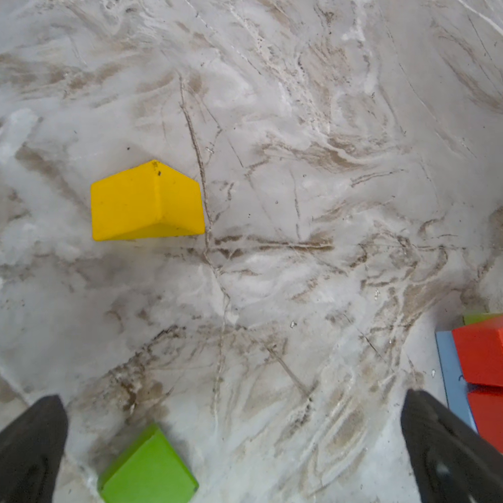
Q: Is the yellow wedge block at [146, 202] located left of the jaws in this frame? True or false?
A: true
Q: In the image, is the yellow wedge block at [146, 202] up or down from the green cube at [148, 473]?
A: up
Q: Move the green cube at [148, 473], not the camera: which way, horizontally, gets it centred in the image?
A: right
